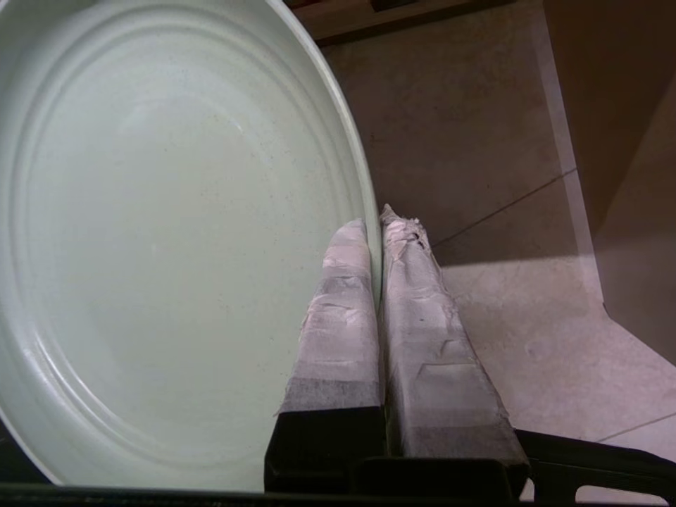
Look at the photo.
direct distance the surface at (126, 334)–the surface at (280, 348) ... 3.0 inches.
Distance (the dish at (153, 239), the surface at (15, 327)) ... 3.3 inches.
the dish at (153, 239) distance from viewpoint ... 7.4 inches.
the surface at (529, 272) z-depth ... 24.4 inches.
the surface at (39, 229) distance from the surface at (31, 206) ... 0.4 inches.
the surface at (529, 272) → the surface at (203, 29) length ... 22.3 inches.
the surface at (31, 206) z distance from camera ... 7.9 inches.
